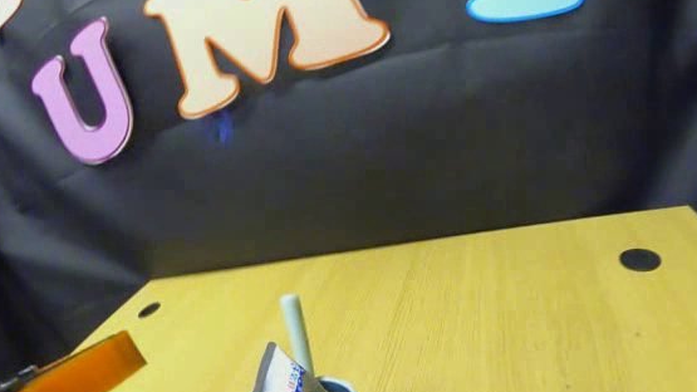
the surface at x=612, y=382 ↔ the surface at x=560, y=319 distance:
9.9cm.
Euclidean distance the surface at x=127, y=24 to the surface at x=202, y=92:
27.3cm.
the surface at x=560, y=319 range from camera:
31.8cm.
the surface at x=202, y=265 depth from viewpoint:
78.5cm.
estimated depth of the surface at x=612, y=382:
22.3cm.
greater camera distance (the surface at x=202, y=92, the surface at x=634, y=332):
The surface at x=202, y=92.
the surface at x=127, y=24 distance from lens:
65.4cm.
